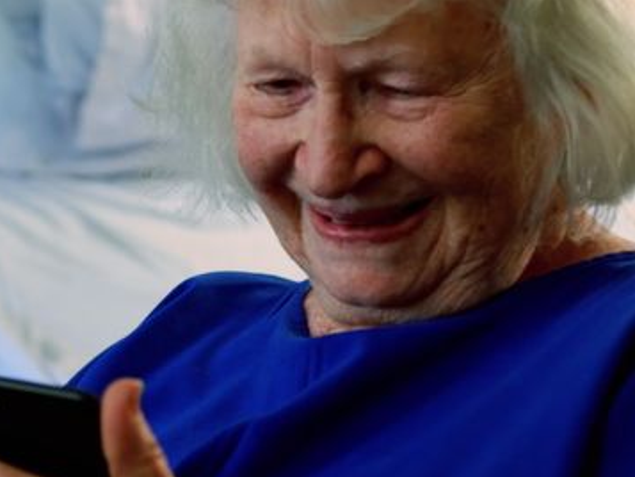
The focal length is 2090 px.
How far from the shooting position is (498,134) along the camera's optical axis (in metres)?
1.08

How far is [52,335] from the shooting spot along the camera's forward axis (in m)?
2.47

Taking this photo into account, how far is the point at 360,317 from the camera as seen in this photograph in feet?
3.83

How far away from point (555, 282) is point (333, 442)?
141 mm

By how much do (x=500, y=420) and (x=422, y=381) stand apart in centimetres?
8

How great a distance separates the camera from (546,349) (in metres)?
1.04

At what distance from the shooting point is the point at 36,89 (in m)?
3.06

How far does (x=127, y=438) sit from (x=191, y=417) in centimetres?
41

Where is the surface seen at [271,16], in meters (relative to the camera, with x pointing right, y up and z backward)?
(-0.02, 0.12, -1.10)

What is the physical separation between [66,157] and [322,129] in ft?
6.66

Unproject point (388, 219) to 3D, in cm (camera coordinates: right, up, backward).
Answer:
(4, 1, -111)

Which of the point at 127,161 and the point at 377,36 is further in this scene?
the point at 127,161

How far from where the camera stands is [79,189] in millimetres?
2971

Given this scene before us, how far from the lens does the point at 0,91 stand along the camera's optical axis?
3.07 m

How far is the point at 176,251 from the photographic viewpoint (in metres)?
2.59

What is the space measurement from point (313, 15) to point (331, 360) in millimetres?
189

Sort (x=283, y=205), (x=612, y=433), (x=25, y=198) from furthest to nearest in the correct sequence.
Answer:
(x=25, y=198)
(x=283, y=205)
(x=612, y=433)

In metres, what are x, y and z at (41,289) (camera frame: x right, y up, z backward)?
(-0.34, -0.06, -2.56)

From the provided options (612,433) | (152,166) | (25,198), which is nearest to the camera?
(612,433)

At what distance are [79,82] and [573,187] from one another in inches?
79.8

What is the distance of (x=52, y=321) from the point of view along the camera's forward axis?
249cm

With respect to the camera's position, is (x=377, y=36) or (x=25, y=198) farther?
(x=25, y=198)
